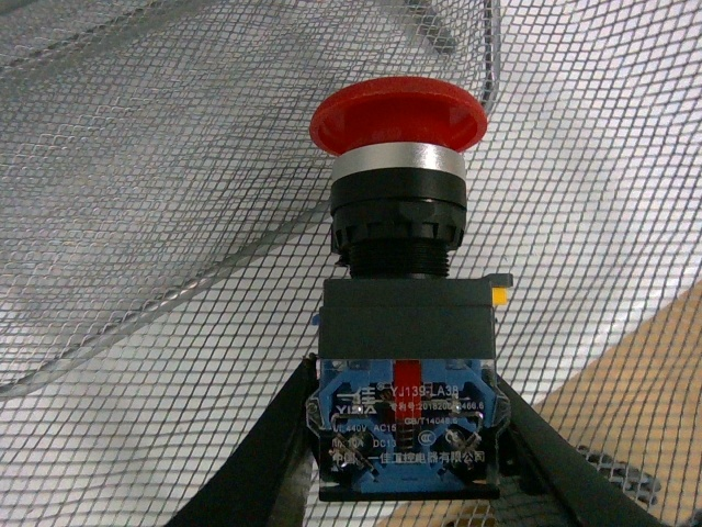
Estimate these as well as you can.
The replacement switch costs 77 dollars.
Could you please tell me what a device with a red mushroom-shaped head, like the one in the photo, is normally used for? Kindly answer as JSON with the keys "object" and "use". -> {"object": "emergency stop button", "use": "stopping a machine quickly in an emergency"}
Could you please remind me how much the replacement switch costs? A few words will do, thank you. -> 77 dollars
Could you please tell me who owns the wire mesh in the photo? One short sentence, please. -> I can't tell who owns the wire mesh from the photo.
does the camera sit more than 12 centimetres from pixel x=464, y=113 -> No.
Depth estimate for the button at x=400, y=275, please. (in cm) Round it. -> 9
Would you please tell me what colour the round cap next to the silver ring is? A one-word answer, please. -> Red
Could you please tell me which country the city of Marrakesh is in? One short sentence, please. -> Marrakesh is in Morocco.
